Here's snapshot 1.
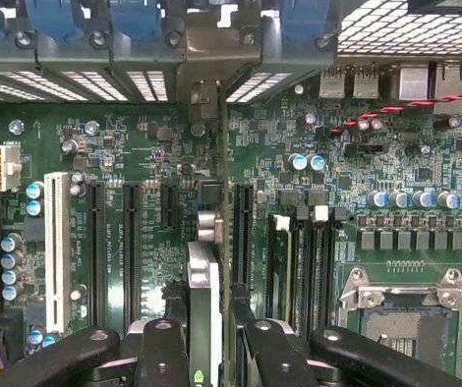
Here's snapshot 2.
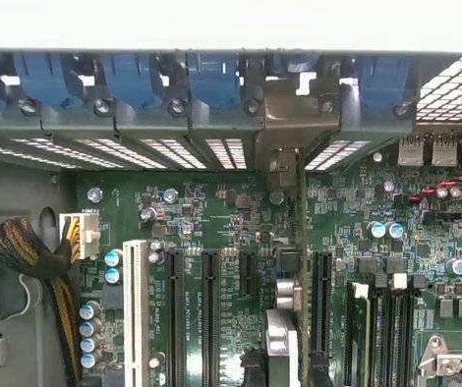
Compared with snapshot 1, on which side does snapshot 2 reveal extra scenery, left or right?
left
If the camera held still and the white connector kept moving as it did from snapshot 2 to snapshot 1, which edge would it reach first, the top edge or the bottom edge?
the top edge
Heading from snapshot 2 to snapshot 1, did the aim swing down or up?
down
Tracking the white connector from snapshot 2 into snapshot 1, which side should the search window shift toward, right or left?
left
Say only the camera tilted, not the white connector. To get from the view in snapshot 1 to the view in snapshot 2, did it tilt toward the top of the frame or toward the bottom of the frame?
toward the top of the frame
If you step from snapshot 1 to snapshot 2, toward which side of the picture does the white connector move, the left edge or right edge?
right edge
